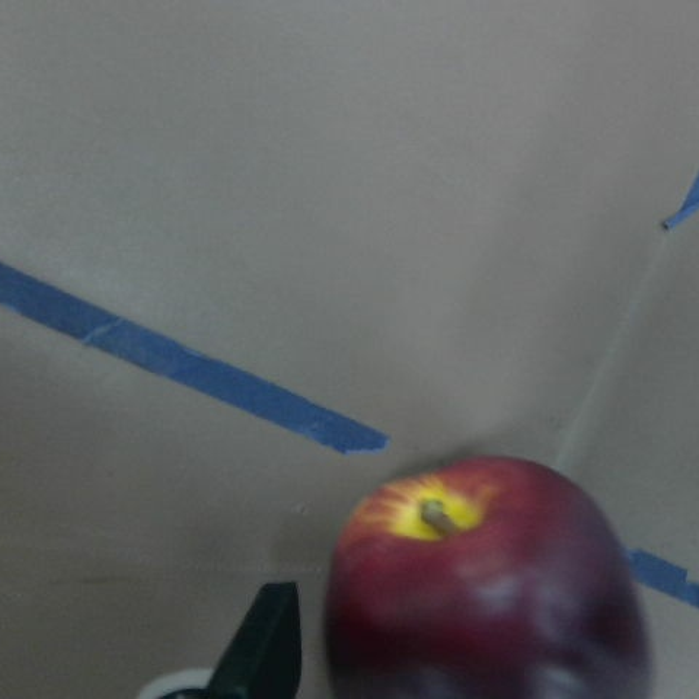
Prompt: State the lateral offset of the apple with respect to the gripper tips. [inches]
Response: left 0.1

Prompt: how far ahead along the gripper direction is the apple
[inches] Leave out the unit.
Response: 0.2

